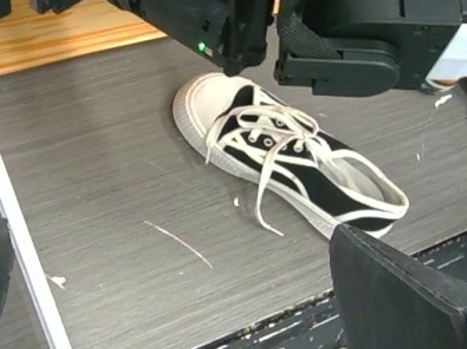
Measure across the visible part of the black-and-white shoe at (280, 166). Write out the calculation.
Real span ~ 10.1 cm
Edges: (256, 200), (315, 121)
Span in pixels = sqrt((315 - 256)**2 + (200 - 121)**2) = 99 px
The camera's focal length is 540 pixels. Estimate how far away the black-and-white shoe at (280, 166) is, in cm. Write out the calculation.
Distance = focal length * real span / span in pixels = 540 * 10.1 / 99 = 55.1 cm
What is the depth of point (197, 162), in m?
0.552
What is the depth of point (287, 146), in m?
0.514
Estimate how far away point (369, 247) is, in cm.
12.3
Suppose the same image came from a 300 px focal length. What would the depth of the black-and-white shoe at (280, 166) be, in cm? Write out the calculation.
Distance = focal length * real span / span in pixels = 300 * 10.1 / 99 = 30.6 cm
